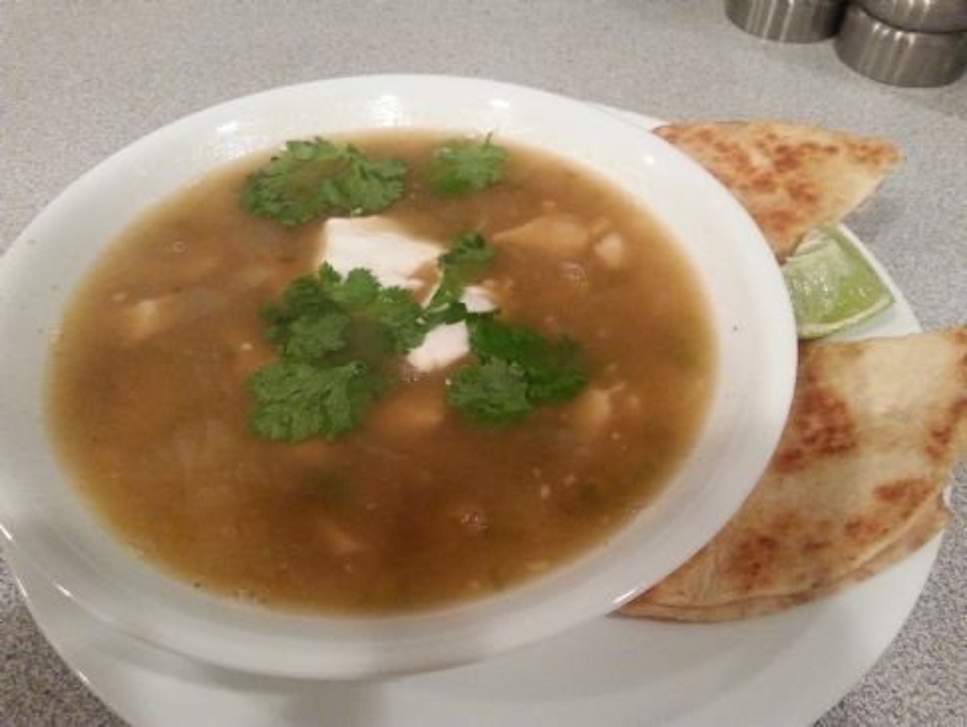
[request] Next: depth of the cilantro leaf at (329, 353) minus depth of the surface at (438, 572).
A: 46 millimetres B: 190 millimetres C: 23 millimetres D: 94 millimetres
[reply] A: 46 millimetres
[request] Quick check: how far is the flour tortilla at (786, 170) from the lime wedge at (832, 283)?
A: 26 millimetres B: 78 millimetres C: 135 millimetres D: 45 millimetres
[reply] D: 45 millimetres
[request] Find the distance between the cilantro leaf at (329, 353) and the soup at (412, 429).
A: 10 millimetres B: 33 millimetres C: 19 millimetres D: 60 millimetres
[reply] B: 33 millimetres
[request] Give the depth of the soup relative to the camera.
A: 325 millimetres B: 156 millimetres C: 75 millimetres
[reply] A: 325 millimetres
